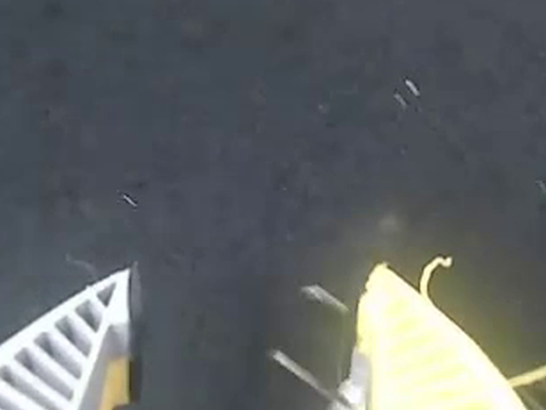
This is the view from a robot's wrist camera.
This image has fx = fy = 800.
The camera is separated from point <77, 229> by 207 mm.
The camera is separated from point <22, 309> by 193 mm.
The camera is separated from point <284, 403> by 192 mm.
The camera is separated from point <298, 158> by 230 mm.
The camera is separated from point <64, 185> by 213 mm.
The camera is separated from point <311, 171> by 228 mm.
